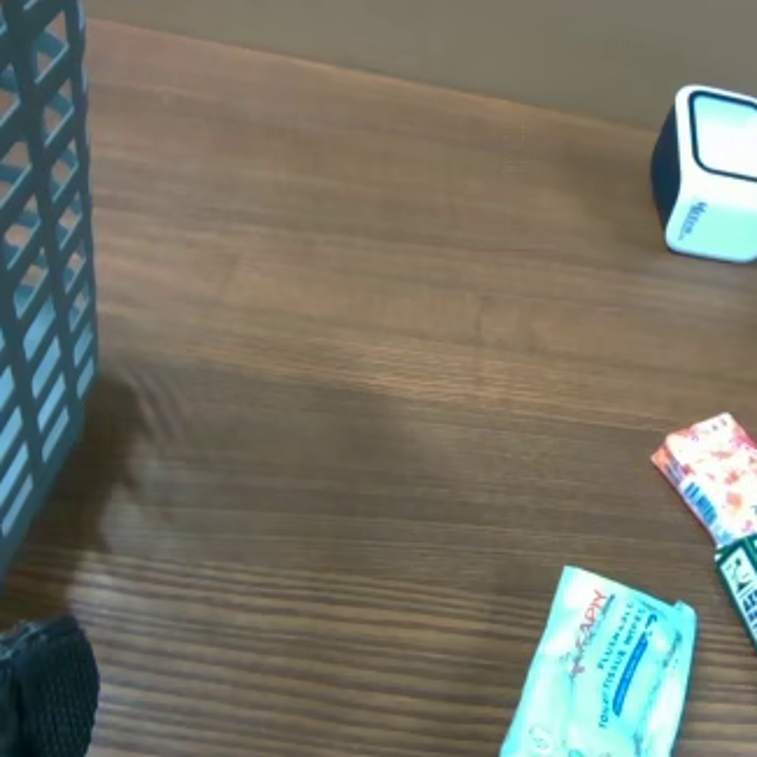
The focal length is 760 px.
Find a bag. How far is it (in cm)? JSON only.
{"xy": [585, 753], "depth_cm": 30.7}
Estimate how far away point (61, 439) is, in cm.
34.7
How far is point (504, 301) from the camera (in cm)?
52.6
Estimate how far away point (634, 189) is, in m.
0.657
